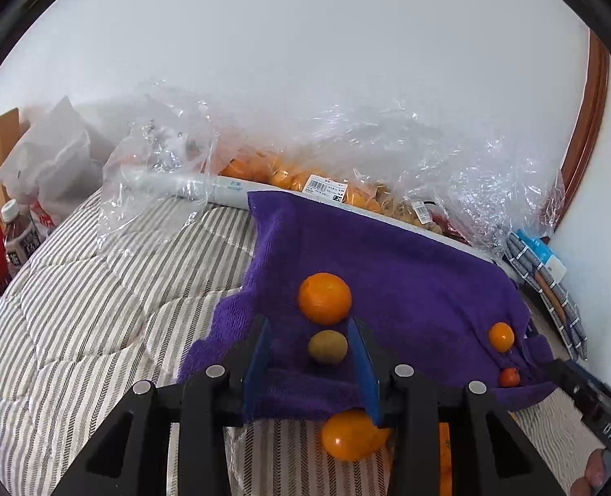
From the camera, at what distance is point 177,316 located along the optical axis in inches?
6.37

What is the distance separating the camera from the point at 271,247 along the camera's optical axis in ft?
0.64

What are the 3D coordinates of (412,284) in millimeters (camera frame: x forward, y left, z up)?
(254, -116, -39)

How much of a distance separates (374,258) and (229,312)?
184 mm

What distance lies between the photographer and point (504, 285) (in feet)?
0.88

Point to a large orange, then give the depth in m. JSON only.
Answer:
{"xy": [324, 298], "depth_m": 0.174}

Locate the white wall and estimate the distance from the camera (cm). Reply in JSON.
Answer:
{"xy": [313, 57], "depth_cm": 28.7}

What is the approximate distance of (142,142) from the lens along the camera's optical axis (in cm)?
22.3

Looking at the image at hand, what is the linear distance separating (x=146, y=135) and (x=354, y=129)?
294mm

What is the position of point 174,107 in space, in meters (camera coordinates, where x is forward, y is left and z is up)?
(0.185, 0.122, 0.132)

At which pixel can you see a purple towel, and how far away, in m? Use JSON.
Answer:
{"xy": [395, 262], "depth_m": 0.278}

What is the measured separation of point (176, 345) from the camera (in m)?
0.14

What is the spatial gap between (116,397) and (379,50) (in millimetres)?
461

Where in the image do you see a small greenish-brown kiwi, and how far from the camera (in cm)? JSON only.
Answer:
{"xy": [327, 346], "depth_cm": 15.1}

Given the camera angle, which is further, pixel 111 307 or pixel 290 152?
pixel 290 152

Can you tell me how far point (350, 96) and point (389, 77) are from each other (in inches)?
2.65

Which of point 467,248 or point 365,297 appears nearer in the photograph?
point 365,297

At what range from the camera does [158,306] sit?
6.44 inches

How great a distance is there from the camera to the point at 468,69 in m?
0.25

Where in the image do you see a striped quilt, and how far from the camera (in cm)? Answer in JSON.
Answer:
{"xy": [109, 301], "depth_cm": 14.8}

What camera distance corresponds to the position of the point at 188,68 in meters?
0.29

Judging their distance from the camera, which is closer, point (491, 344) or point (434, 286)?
point (491, 344)
